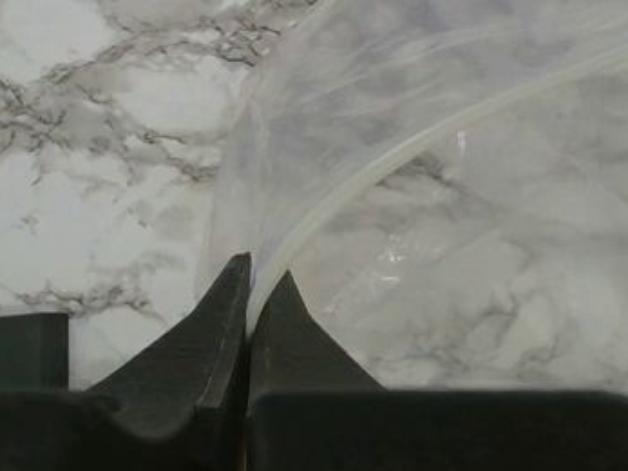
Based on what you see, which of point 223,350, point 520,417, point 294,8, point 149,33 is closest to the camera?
point 520,417

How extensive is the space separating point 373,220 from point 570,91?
0.12 meters

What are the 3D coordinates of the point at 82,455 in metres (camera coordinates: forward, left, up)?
(0.037, 0.012, -0.011)

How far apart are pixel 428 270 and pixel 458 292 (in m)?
0.02

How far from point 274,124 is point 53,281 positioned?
178 millimetres

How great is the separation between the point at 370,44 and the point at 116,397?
0.34 m

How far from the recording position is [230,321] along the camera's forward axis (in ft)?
0.35

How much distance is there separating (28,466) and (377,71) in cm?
36.7

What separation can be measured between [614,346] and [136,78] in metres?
0.31

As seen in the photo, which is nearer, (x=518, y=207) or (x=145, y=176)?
(x=518, y=207)

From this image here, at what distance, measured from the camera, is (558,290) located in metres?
0.34

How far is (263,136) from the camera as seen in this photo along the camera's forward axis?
0.40 meters

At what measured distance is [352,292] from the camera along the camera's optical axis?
0.38 metres

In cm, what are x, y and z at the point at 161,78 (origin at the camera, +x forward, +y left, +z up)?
(43.9, 9.6, 9.9)

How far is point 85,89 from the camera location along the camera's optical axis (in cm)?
45.9

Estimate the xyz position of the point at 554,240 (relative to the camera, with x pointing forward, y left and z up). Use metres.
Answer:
(0.346, -0.116, -0.002)

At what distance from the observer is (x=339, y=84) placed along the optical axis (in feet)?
1.27

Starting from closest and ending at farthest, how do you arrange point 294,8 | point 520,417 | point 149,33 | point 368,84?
point 520,417 → point 368,84 → point 294,8 → point 149,33

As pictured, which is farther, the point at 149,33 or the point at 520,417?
the point at 149,33

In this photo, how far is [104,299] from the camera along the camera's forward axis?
43.4 centimetres

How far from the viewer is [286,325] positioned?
0.340 feet

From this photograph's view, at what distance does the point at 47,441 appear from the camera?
32 mm

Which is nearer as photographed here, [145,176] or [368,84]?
[368,84]
